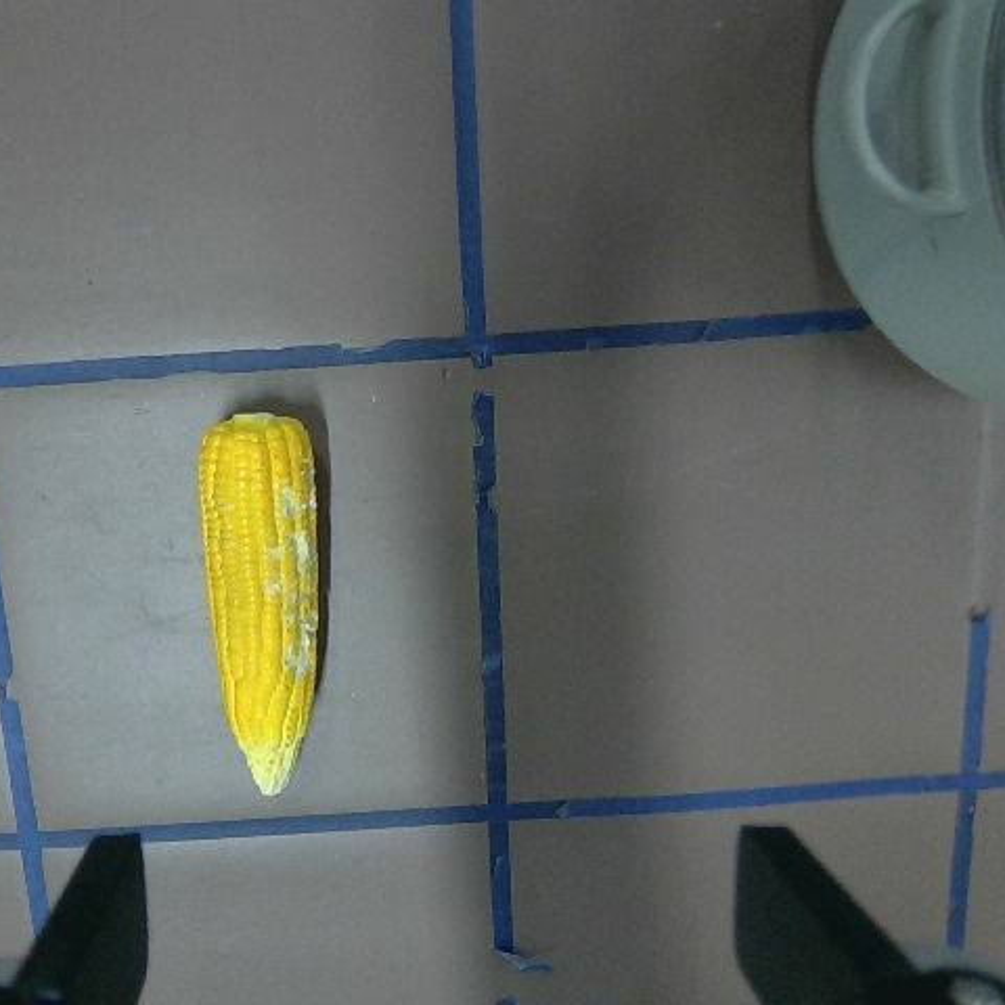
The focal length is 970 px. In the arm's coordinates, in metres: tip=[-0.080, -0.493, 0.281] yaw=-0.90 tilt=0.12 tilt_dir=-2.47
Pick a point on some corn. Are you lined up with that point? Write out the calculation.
Corn: pixel (256, 465)
Going straight down, the gripper lands at: (383, 482)
Offset right in the picture ≈ -0.055 m
Offset up in the picture ≈ 0.018 m
Picture right, in the arm's axes = (cos(yaw), sin(yaw)) = (cos(-0.90), sin(-0.90)) = (0.622, -0.783)
Picture up, in the arm's axes = (-sin(yaw), cos(yaw)) = (0.783, 0.622)
Move = offset right × picture right + offset up × picture up = -0.055 × (0.622, -0.783) + 0.018 × (0.783, 0.622) = (-0.020, 0.054) m
Target = tip + move = (-0.080, -0.493) + (-0.020, 0.054) = (-0.100, -0.439) m
Distance to move = √((-0.020)² + 0.054²) = 0.058 m
Lined up (within 0.02 m)? 0.058 ≥ 0.02, so no
